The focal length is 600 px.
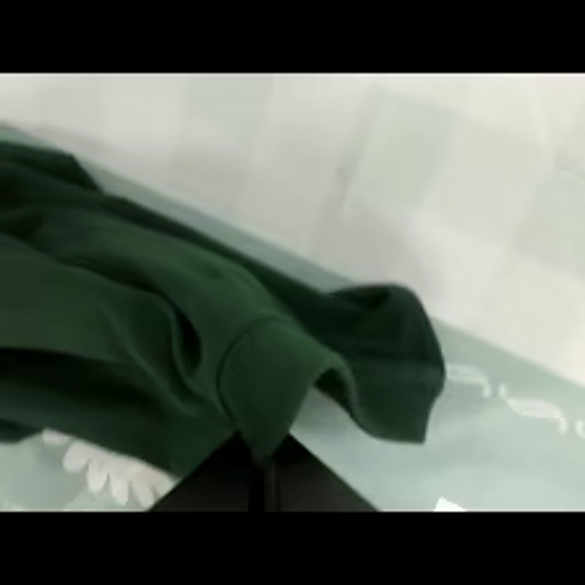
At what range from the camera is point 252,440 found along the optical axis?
0.575ft

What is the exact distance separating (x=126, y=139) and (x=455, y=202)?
0.159 m

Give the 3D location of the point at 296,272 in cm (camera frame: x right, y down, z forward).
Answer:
(2.1, -2.6, 29.3)

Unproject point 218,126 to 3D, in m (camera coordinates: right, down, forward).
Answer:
(-0.017, -0.092, 0.278)

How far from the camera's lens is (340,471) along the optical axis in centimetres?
32.0

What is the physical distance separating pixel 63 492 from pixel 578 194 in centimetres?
31.4

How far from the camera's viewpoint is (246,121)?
273 millimetres

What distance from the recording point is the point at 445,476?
299 millimetres

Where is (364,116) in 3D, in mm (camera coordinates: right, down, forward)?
(47, -89, 254)

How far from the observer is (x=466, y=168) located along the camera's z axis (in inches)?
9.78

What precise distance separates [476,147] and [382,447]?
150 mm

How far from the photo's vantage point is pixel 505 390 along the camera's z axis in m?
0.274

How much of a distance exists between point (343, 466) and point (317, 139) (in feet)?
0.548

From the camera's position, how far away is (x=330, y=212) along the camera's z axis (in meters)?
0.277

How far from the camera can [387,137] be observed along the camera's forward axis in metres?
0.254

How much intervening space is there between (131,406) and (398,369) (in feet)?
0.398

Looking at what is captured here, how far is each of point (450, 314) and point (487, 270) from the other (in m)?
0.026

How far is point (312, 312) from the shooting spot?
26.7 centimetres
